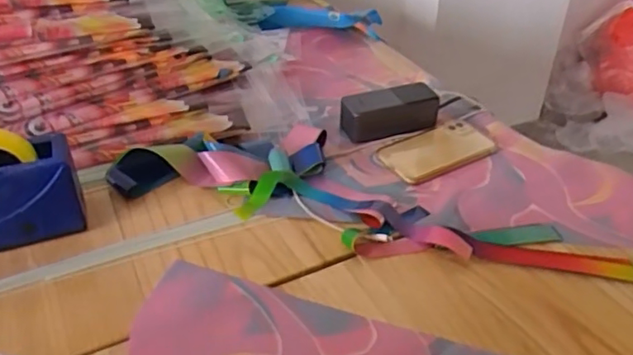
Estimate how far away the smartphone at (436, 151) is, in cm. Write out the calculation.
Edges: (389, 169), (484, 134)
Physical size across the line of sight ~ 13.7 cm
Apparent size = sqrt((484 - 389)**2 + (169 - 134)**2) = 101 px
Focal length ~ 570 px
Distance from the camera = focal length * physical size / apparent size = 570 * 13.7 / 101 = 77.3 cm
